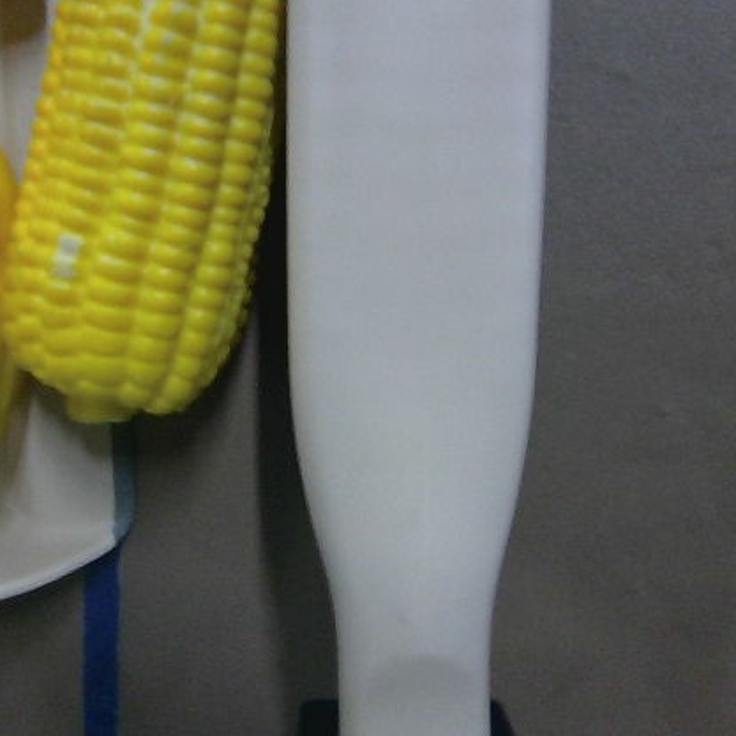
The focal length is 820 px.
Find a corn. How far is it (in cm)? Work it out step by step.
Location: (147, 170)
Edges: (34, 128), (268, 171)
Apparent size = sqrt((268 - 34)^2 + (171 - 128)^2) = 238 px
Actual size: about 4.3 cm
Depth = focal length * actual size / apparent size = 820 * 4.3 / 238 = 14.8 cm
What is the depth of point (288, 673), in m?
0.199
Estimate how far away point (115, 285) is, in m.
0.145
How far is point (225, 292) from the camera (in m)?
0.151
